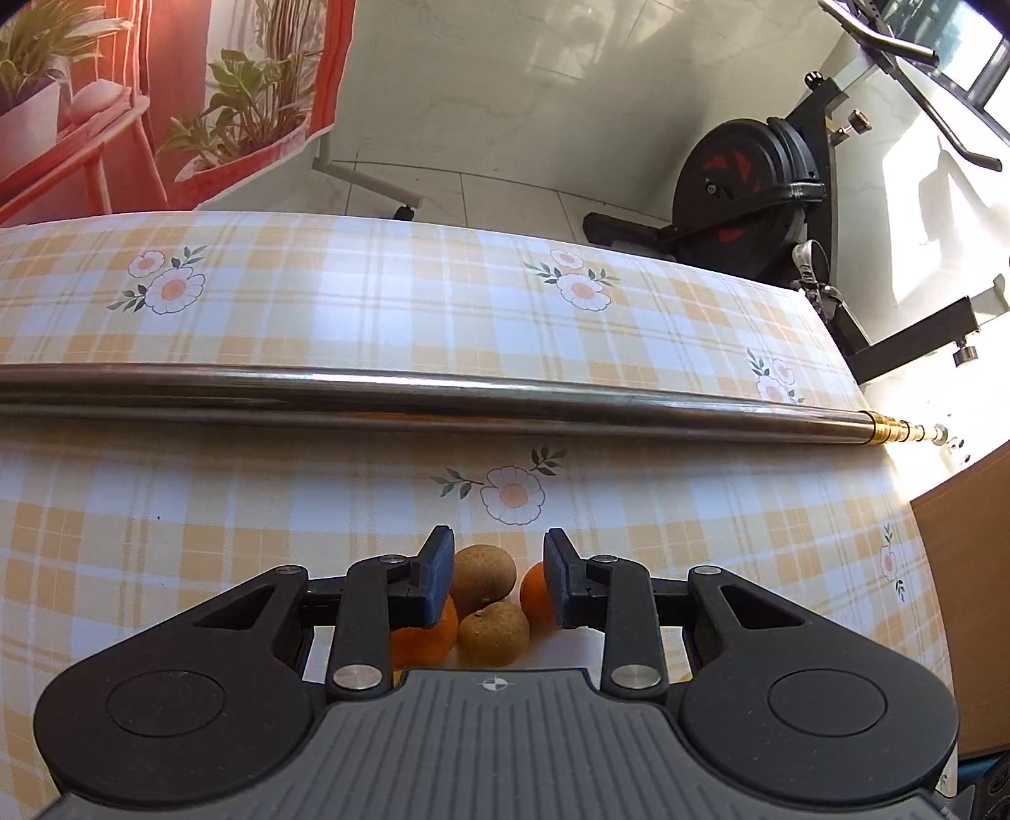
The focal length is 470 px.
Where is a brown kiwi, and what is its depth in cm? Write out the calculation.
Location: (481, 571)
Endpoints: (465, 547), (492, 602)
Apparent span = sqrt((492 - 465)^2 + (602 - 547)^2) = 61 px
Actual span ≈ 2.4 cm
Distance from the camera = focal length * actual span / apparent span = 470 * 2.4 / 61 = 18.5 cm
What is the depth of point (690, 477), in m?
0.26
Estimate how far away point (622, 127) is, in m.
1.12
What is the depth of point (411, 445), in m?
0.22
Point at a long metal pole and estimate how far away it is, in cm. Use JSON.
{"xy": [212, 394], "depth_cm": 17.9}
